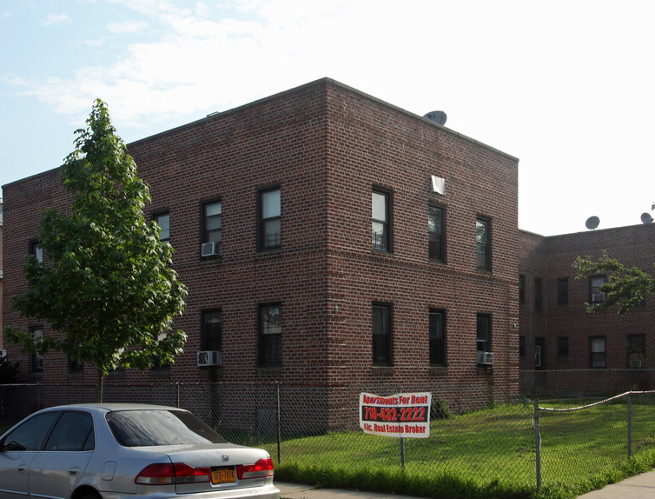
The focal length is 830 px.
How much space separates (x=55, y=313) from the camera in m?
13.0

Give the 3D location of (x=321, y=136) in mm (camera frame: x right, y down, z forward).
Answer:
(-127, -2545, 18720)

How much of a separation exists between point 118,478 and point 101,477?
24 centimetres

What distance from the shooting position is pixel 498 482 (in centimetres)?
1010

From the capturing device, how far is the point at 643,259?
36155 mm

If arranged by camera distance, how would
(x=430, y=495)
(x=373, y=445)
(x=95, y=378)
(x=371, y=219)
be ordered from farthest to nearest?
1. (x=95, y=378)
2. (x=371, y=219)
3. (x=373, y=445)
4. (x=430, y=495)

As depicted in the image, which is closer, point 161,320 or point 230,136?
point 161,320

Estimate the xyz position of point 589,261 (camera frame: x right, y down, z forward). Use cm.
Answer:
(1006, 45, 3176)

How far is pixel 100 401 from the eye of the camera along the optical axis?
41.2ft

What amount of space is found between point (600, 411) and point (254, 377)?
9.32m

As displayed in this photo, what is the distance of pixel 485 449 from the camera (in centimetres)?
1446

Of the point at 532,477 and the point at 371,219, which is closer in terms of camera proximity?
the point at 532,477

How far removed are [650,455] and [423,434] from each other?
13.0ft

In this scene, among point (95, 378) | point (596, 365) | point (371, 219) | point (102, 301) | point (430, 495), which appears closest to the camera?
point (430, 495)

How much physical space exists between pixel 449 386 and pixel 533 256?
753 inches

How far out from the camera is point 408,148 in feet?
69.5

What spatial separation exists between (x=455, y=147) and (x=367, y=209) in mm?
4635

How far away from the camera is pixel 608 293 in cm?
2969

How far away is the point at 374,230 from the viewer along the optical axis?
20.1 m

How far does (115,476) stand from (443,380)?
14813mm

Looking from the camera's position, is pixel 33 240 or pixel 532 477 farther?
pixel 33 240

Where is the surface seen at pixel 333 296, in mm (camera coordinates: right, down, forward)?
(126, 1030, 18448)

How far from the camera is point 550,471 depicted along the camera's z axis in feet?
37.6
